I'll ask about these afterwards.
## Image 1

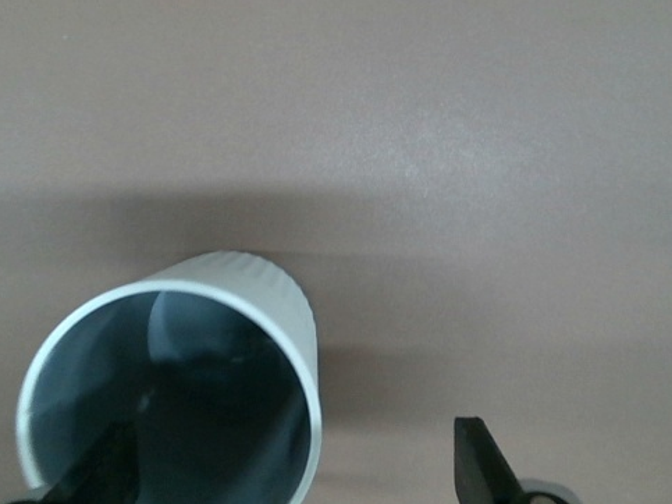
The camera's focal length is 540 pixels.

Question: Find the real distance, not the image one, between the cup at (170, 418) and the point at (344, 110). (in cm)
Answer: 14.4

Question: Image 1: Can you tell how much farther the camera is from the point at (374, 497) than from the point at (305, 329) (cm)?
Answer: 5.6

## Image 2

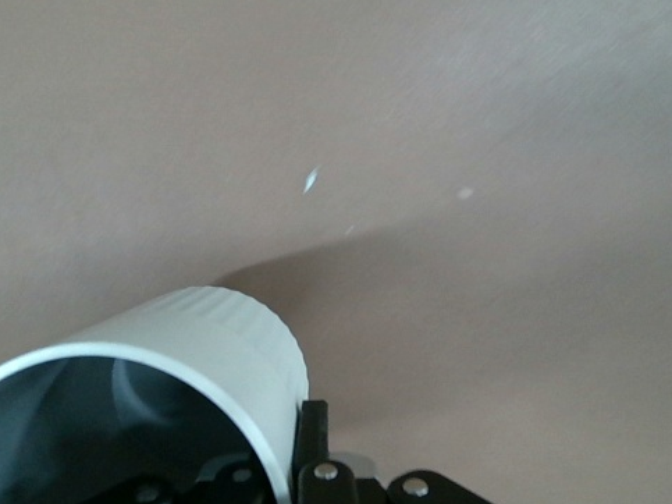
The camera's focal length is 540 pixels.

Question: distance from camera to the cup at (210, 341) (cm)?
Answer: 13.7

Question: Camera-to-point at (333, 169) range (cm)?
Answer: 22.6

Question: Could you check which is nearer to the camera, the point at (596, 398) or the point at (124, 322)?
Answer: point at (124, 322)

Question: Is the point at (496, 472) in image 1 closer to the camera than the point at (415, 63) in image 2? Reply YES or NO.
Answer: YES

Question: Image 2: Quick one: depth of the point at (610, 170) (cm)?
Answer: 22.2

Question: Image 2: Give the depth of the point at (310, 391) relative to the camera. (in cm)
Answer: 24.1

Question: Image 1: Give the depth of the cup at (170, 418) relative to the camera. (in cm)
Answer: 21.2

